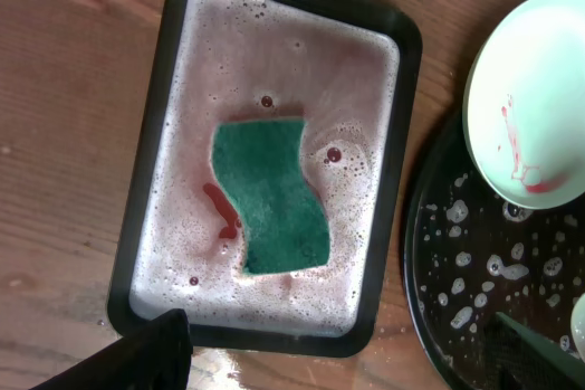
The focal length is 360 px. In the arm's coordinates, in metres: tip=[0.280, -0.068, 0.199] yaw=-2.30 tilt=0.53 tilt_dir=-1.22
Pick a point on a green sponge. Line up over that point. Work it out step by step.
Green sponge: at (272, 196)
Where the gripper would land: (269, 248)
Gap right in the picture: about 0.001 m
Gap up in the picture: about 0.039 m
Picture right, in the arm's axes = (cos(yaw), sin(yaw)) = (cos(-2.30), sin(-2.30)) = (-0.666, -0.746)
Picture up, in the arm's axes = (-sin(yaw), cos(yaw)) = (0.746, -0.666)
Move = gap right * picture right + gap up * picture up = 0.001 * (-0.666, -0.746) + 0.039 * (0.746, -0.666) = (0.028, -0.027) m
Target = tip + move = (0.280, -0.068) + (0.028, -0.027) = (0.308, -0.095) m
Length of the move = sqrt(0.028^2 + (-0.027)^2) = 0.039 m
Lined up already (within 0.02 m)? 0.039 >= 0.02, so no
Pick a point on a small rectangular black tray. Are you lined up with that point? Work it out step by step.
Small rectangular black tray: at (144, 268)
Where the gripper would land: (269, 248)
Gap right in the picture: about -0.090 m
Gap up in the picture: about -0.016 m
Picture right, in the arm's axes = (cos(yaw), sin(yaw)) = (cos(-2.30), sin(-2.30)) = (-0.666, -0.746)
Picture up, in the arm's axes = (-sin(yaw), cos(yaw)) = (0.746, -0.666)
Move = gap right * picture right + gap up * picture up = -0.090 * (-0.666, -0.746) + (-0.016) * (0.746, -0.666) = (0.048, 0.078) m
Target = tip + move = (0.280, -0.068) + (0.048, 0.078) = (0.328, 0.010) m
Length of the move = sqrt(0.048^2 + 0.078^2) = 0.092 m
Lined up (within 0.02 m)? 0.092 >= 0.02, so no
